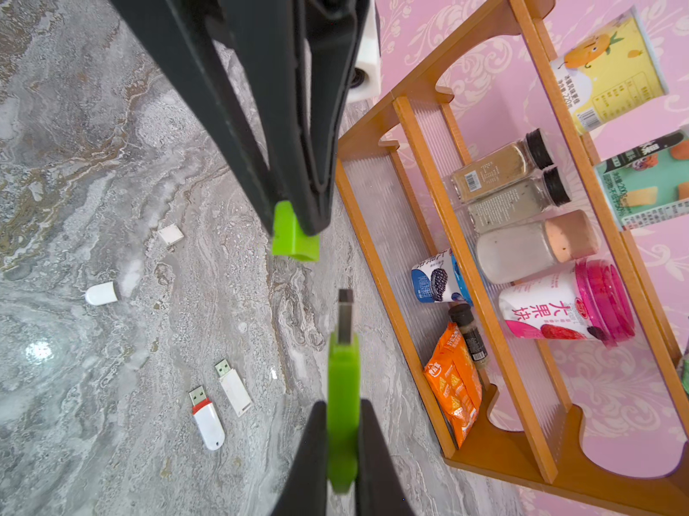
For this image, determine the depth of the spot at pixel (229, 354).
30.1 centimetres
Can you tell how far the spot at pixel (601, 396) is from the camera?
47.2 centimetres
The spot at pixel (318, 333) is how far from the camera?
37.8 centimetres
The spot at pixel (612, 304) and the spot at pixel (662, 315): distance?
7.0 centimetres
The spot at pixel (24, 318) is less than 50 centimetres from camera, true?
Yes
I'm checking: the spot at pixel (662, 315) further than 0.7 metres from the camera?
No
